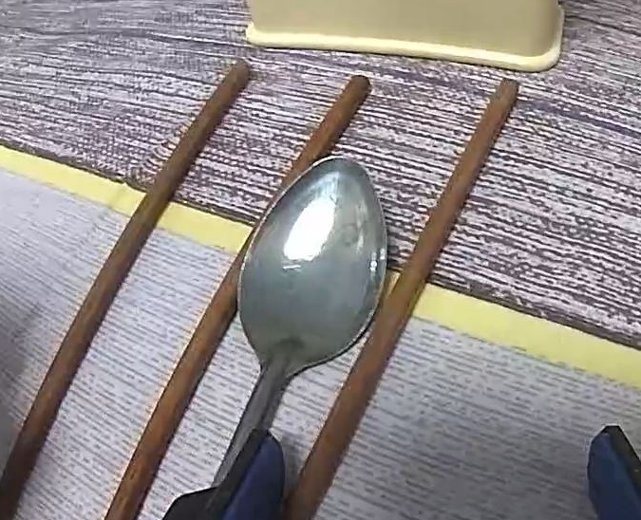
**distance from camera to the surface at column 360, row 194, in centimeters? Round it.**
Looks like 15 centimeters.

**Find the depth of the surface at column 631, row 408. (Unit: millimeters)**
Close to 118 millimeters.

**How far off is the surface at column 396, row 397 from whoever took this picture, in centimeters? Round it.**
13 centimeters, roughly.

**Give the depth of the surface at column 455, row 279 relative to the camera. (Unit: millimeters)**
It's 149 millimeters away.

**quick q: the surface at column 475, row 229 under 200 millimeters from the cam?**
Yes.

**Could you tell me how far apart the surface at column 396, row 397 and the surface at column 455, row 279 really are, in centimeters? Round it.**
~4 centimeters

